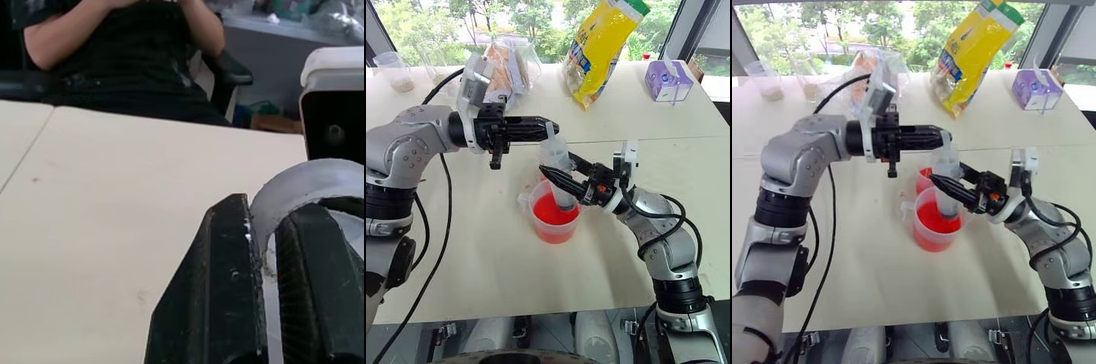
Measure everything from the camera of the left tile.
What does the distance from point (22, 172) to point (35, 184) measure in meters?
0.028

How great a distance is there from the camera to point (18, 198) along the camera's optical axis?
0.457 metres

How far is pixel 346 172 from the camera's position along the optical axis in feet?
0.315

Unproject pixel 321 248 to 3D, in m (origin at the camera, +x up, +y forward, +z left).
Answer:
(-0.011, 0.074, -0.022)

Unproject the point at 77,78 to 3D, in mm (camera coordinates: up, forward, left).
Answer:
(223, 1037, 225)

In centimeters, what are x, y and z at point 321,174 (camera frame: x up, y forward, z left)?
(0.1, 9.6, -2.8)

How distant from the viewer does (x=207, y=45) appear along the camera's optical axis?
106.4 cm

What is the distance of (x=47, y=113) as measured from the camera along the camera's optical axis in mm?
628

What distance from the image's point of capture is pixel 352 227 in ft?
0.375

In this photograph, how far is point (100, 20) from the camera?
101.8cm

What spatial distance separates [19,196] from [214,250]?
41.8 cm

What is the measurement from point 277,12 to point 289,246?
1475 millimetres

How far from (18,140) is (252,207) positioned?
1.649 feet

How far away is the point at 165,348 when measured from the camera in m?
0.063

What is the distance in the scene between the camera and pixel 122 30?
1054 mm

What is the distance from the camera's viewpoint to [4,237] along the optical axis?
1.341ft
